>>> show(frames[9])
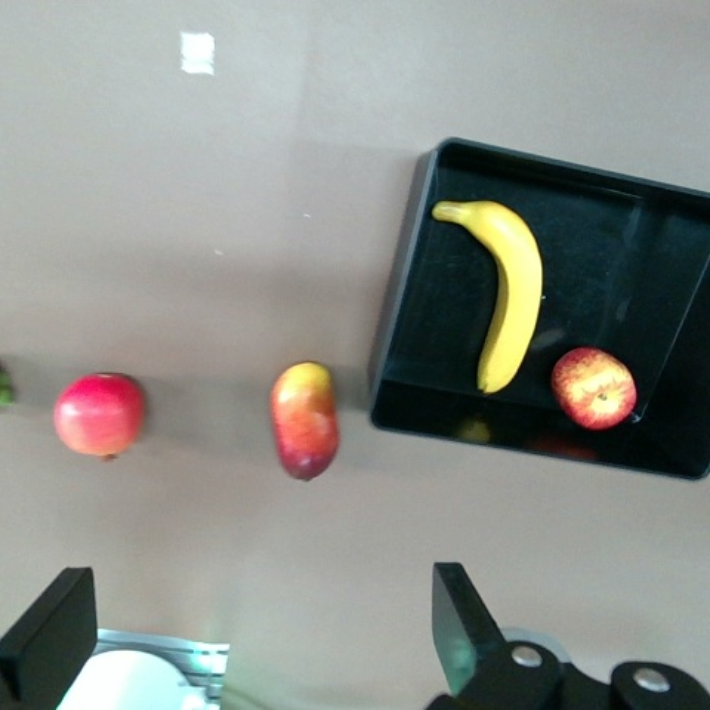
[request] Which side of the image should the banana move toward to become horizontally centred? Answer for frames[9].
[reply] left
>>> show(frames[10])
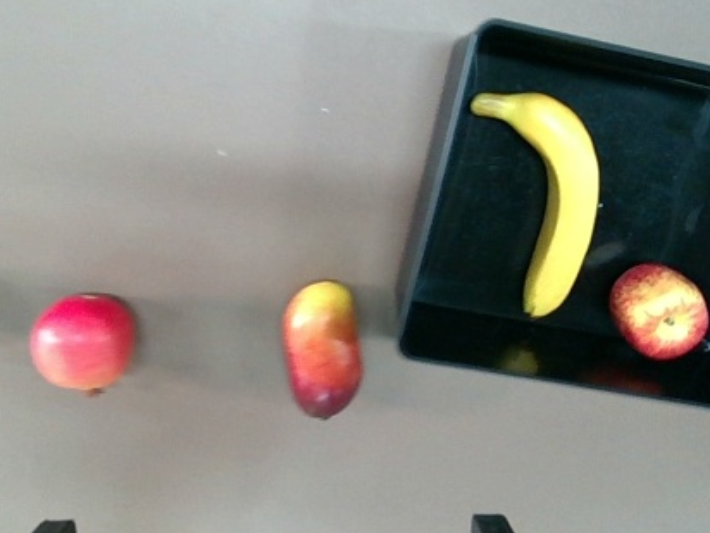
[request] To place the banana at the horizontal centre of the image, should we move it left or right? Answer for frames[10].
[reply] left
